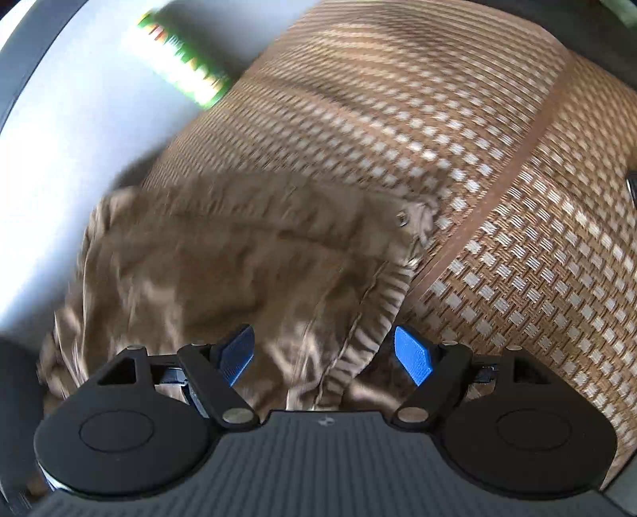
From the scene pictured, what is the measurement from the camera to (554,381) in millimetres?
60

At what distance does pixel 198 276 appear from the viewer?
0.231 metres

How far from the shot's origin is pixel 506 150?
0.644 feet

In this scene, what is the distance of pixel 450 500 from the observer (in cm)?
3.5

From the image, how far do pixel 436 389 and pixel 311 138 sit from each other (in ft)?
0.889

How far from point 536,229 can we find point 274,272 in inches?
7.96

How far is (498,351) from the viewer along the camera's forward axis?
17.0 centimetres

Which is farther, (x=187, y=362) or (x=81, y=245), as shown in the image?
(x=81, y=245)

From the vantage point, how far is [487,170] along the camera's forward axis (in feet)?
0.658

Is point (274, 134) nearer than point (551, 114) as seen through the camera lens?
No

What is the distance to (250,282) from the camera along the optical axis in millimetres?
225

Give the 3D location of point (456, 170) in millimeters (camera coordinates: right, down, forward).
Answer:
(110, -79, 212)

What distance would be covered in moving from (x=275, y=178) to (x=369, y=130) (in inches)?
3.97

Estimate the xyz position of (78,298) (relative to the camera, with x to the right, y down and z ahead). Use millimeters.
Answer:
(-361, 46, 340)

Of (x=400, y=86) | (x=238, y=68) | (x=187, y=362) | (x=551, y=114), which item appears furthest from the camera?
(x=238, y=68)

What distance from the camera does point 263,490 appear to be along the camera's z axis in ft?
0.132

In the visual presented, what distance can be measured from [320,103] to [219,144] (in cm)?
14.6

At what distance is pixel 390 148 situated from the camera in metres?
0.241

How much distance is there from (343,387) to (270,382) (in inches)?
1.83

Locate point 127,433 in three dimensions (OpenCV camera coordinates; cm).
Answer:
(-4.1, 3.6, 4.7)

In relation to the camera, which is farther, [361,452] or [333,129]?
[333,129]

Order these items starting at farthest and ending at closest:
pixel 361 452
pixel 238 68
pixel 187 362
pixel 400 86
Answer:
1. pixel 238 68
2. pixel 400 86
3. pixel 187 362
4. pixel 361 452

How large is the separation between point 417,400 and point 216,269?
20.5cm
